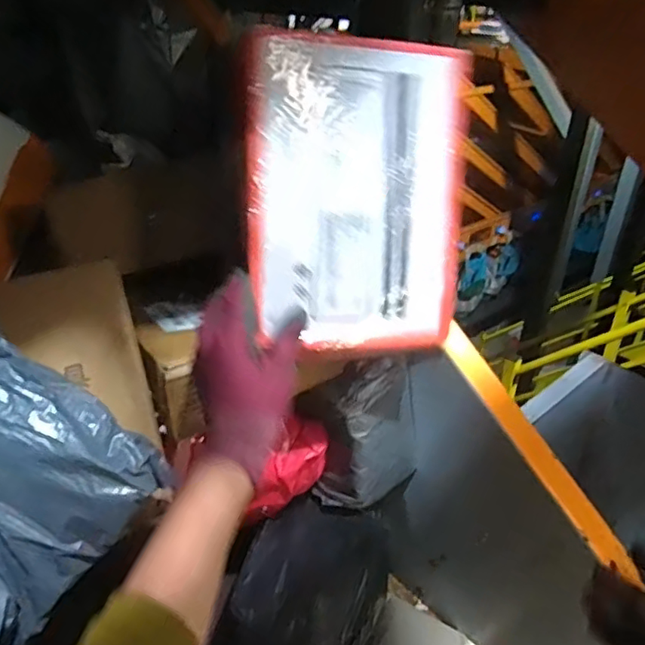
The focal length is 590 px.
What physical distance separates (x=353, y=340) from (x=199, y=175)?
10.56 inches

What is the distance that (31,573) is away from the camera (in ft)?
1.295

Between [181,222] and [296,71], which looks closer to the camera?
[296,71]

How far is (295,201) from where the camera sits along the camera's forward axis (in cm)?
46.6

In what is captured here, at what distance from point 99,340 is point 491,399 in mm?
374

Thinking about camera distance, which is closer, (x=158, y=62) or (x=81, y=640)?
(x=81, y=640)

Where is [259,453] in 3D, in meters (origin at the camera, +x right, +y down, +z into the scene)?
(-0.046, 0.096, 0.433)

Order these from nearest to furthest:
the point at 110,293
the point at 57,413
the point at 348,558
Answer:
the point at 57,413
the point at 110,293
the point at 348,558

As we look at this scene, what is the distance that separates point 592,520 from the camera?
1.815ft

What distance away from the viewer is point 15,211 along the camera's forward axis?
0.714 metres

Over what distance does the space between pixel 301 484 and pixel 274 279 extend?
268 millimetres

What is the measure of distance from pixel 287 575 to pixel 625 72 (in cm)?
245.7

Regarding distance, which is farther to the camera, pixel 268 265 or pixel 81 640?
pixel 268 265

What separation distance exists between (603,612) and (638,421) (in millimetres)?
1073

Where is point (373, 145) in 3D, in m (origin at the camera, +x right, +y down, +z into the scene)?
(0.041, -0.142, 0.477)

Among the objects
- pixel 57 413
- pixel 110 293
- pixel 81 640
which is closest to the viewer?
pixel 81 640

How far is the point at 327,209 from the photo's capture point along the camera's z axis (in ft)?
1.557

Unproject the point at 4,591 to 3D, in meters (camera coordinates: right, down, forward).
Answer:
(-0.204, 0.172, 0.376)

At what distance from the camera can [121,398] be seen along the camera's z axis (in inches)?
19.38

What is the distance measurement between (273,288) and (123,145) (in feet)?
0.865

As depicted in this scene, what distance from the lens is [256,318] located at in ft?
1.533

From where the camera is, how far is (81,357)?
1.614 ft

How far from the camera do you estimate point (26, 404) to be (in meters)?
0.385
